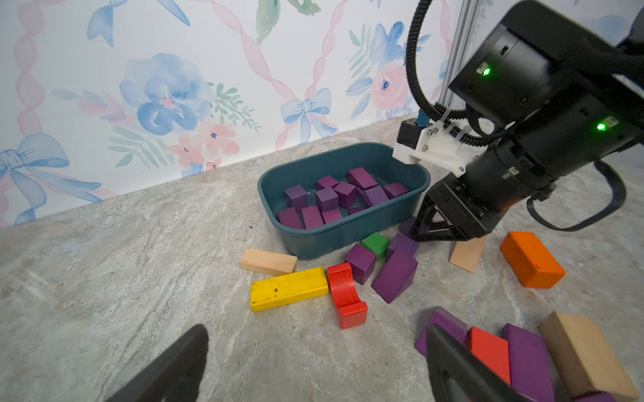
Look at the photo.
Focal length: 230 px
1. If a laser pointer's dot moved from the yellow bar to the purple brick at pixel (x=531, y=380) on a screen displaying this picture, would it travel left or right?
Right
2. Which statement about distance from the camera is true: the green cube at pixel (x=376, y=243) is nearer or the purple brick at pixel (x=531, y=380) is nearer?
The purple brick is nearer
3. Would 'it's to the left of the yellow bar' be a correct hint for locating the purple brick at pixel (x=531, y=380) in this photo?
No
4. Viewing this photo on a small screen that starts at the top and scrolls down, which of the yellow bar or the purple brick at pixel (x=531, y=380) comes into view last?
The purple brick
